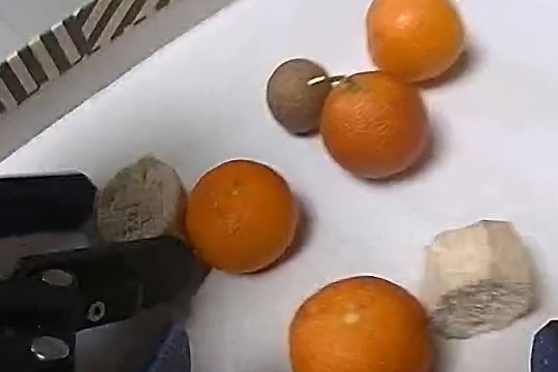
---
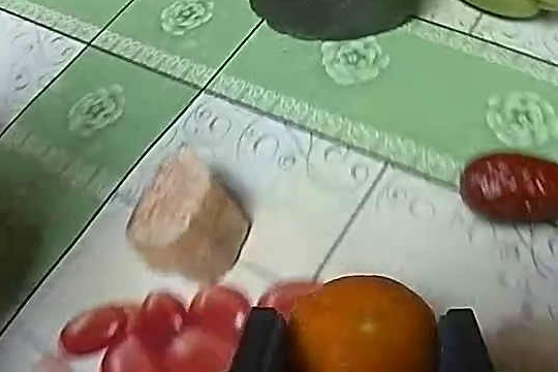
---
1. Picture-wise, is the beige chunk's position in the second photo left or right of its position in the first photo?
left
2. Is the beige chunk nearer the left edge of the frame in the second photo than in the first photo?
yes
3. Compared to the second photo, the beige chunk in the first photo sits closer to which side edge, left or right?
right
